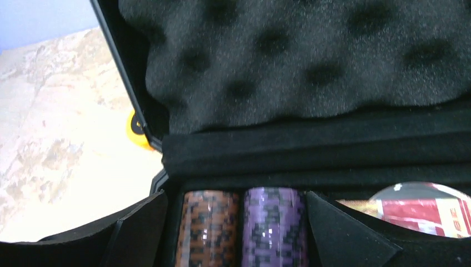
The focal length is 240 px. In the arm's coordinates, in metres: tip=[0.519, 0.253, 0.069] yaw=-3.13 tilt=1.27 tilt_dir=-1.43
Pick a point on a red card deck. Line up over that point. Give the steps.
Red card deck: at (428, 214)
Where the gripper would land: (242, 200)
Error right in the picture ≈ 0.099 m
Error up in the picture ≈ -0.016 m
Picture right, in the arm's axes = (cos(yaw), sin(yaw)) = (cos(-3.13), sin(-3.13)) = (-1.000, -0.012)
Picture up, in the arm's axes = (-sin(yaw), cos(yaw)) = (0.012, -1.000)
Move = error right * picture right + error up * picture up = 0.099 * (-1.000, -0.012) + (-0.016) * (0.012, -1.000) = (-0.099, 0.015) m
Target = tip + move = (0.519, 0.253) + (-0.099, 0.015) = (0.420, 0.268) m
Length of the move = sqrt((-0.099)^2 + 0.015^2) = 0.100 m
Lined up before moving (within 0.02 m)? 0.100 >= 0.02, so no
